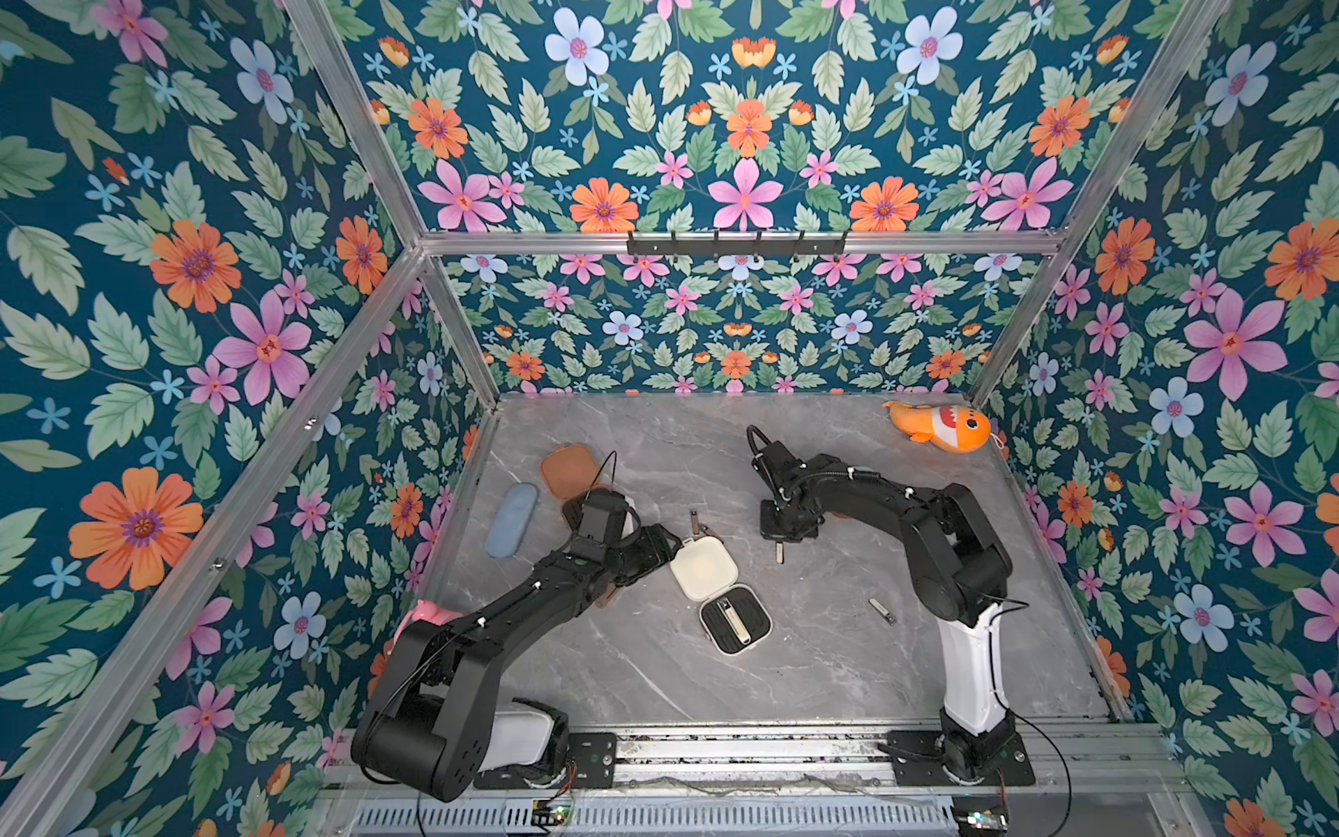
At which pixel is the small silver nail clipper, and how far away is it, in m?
(886, 614), 0.887 m
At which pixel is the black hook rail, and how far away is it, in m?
(671, 246), 0.940 m
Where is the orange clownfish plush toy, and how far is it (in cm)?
(951, 427), 106.1 cm
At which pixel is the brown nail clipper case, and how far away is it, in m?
(568, 471), 1.072 m
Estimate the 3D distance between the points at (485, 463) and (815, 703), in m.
0.817
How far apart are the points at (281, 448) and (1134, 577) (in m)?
1.260
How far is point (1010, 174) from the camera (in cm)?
86.8
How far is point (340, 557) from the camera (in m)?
0.790
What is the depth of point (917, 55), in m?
0.734
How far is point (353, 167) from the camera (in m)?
0.806
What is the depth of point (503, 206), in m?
0.907
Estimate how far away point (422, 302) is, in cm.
100.2
